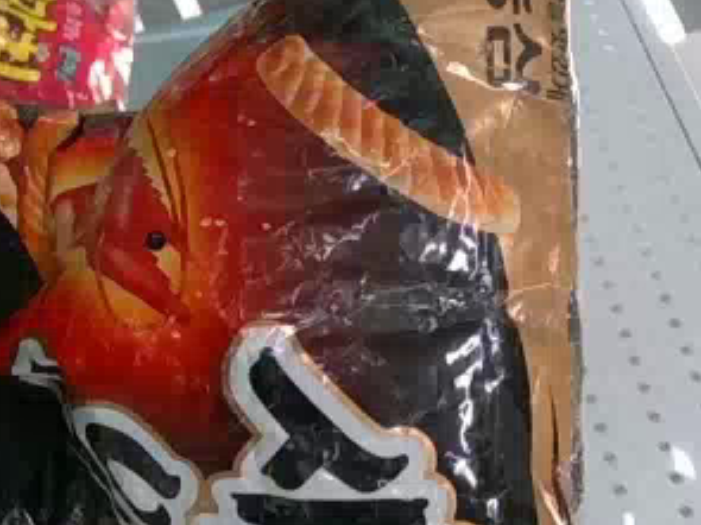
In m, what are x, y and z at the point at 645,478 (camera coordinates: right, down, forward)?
(0.131, 0.096, 0.405)

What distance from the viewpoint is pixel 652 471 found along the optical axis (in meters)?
0.406

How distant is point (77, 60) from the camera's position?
0.635m

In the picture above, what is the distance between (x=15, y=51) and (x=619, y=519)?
465 millimetres

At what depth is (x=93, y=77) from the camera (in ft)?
2.090

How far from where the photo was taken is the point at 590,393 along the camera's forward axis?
1.437ft

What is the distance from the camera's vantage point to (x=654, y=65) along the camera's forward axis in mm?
572

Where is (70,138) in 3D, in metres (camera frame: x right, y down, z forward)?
(-0.062, -0.027, 0.212)

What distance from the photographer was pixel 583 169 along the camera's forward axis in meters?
0.530

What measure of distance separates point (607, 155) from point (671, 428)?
0.178 m

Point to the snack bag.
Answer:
[338, 340]

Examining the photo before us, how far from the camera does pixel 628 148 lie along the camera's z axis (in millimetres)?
533

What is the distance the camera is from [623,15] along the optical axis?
0.606 metres
